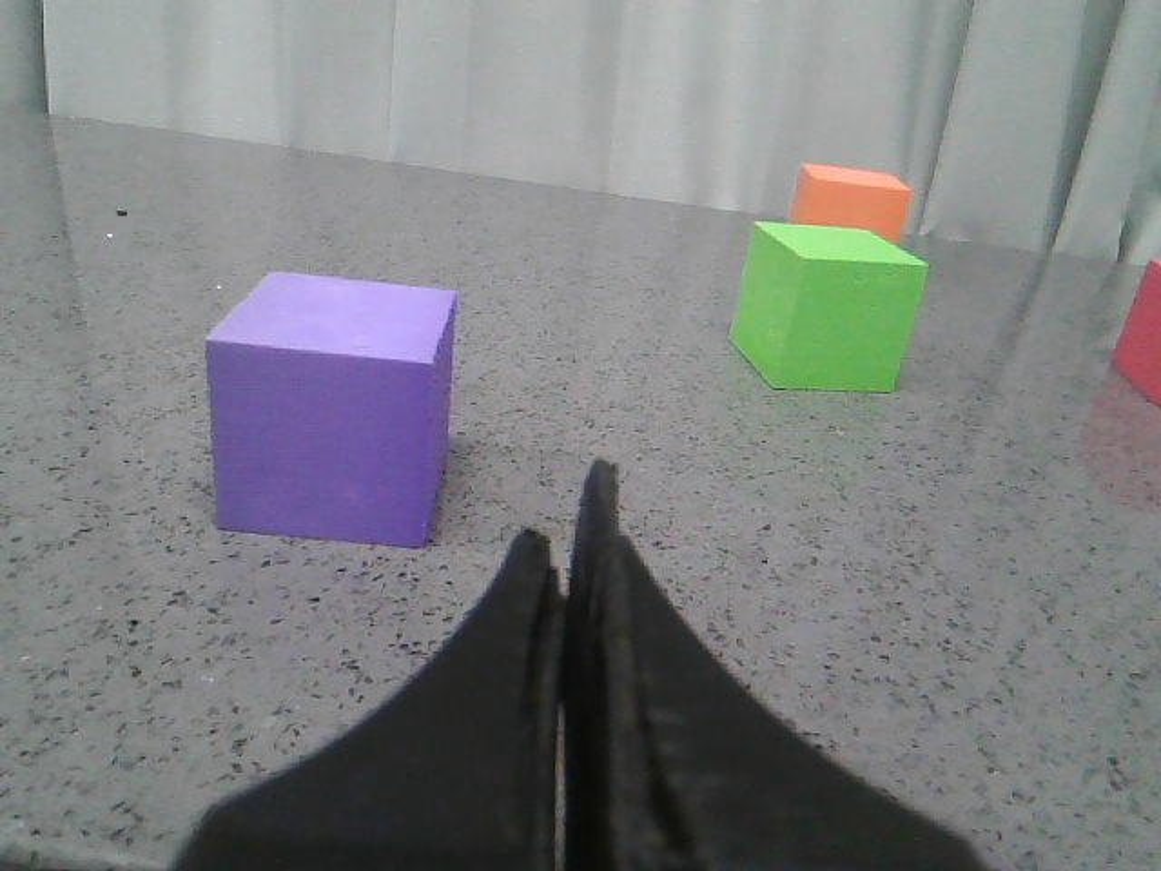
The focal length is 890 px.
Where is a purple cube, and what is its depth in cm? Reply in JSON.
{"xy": [329, 371], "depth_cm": 23.7}
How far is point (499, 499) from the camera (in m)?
0.29
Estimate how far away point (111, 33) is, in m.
0.73
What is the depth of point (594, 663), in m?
0.09
